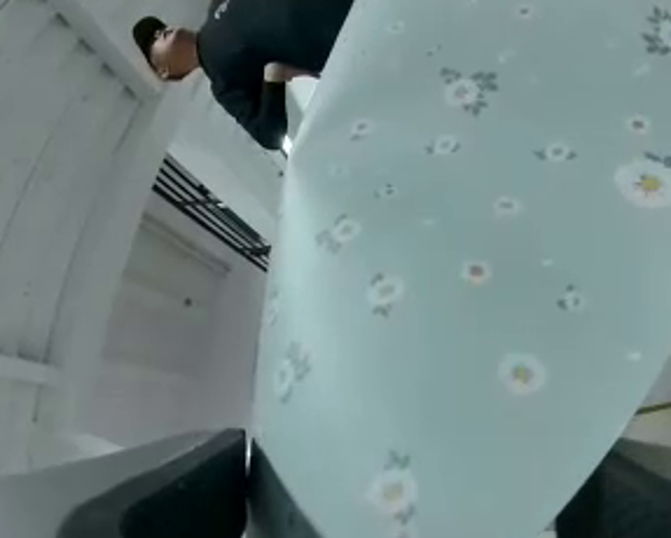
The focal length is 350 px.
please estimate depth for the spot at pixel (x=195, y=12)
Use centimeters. 287.7 centimeters
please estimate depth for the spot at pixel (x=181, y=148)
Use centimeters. 311.9 centimeters
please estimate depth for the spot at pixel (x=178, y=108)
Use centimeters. 258.0 centimeters
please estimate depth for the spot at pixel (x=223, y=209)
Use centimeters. 451.4 centimeters
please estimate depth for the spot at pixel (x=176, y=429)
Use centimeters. 664.4 centimeters
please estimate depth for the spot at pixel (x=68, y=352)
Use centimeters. 188.2 centimeters
